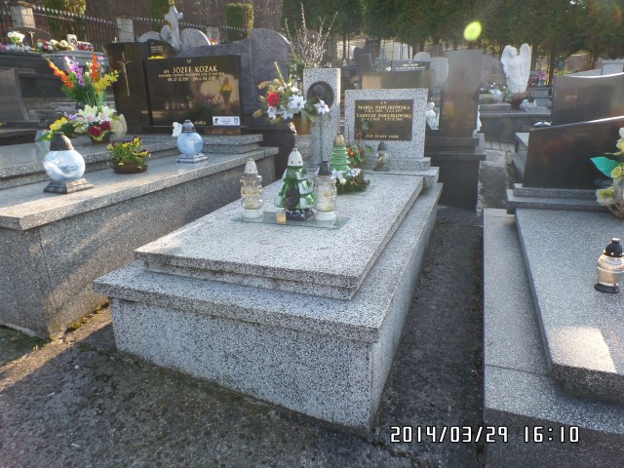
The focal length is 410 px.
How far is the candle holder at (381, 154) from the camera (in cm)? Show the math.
Opposite edges: (381, 141), (380, 171)
Real size ≈ 21.5 cm
Size in pixels = √((381 - 380)² + (171 - 141)²) = 30 px
Distance from the camera = focal length × real size / size in pixels = 410 × 21.5 / 30 = 293.8 cm
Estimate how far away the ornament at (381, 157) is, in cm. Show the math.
Opposite edges: (382, 141), (380, 171)
Real size ≈ 21.5 cm
Size in pixels = √((382 - 380)² + (171 - 141)²) = 30 px
Distance from the camera = focal length × real size / size in pixels = 410 × 21.5 / 30 = 293.8 cm
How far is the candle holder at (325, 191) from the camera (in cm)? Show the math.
Opposite edges: (325, 160), (325, 222)
Real size ≈ 29.5 cm
Size in pixels = 222 - 160 = 62 px
Distance from the camera = focal length × real size / size in pixels = 410 × 29.5 / 62 = 195.1 cm
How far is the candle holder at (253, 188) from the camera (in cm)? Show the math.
Opposite edges: (250, 158), (252, 219)
Real size ≈ 30.7 cm
Size in pixels = √((252 - 250)² + (219 - 158)²) = 61 px
Distance from the camera = focal length × real size / size in pixels = 410 × 30.7 / 61 = 206.3 cm
